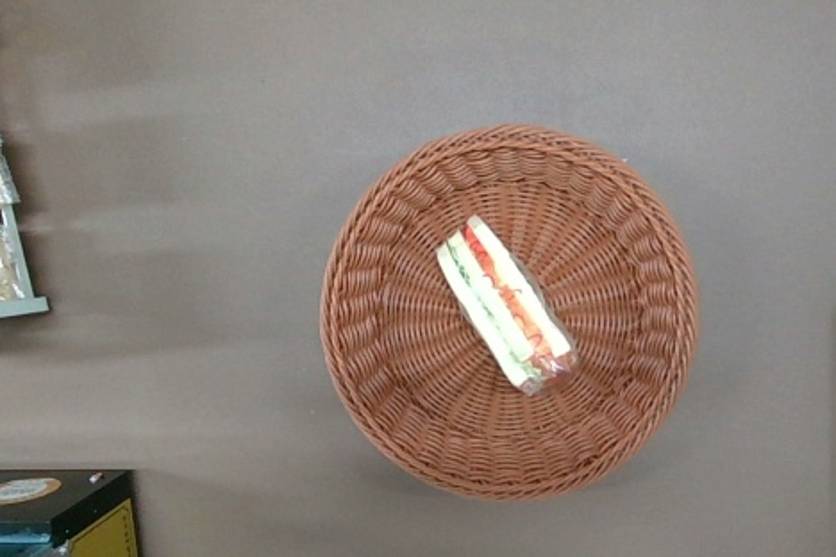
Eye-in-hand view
What vertical direction in the picture is the basket at (392, 388) from the sandwich, up or down? down
Is the measured width of the basket at (392, 388) below 20 cm? (Y/N) N
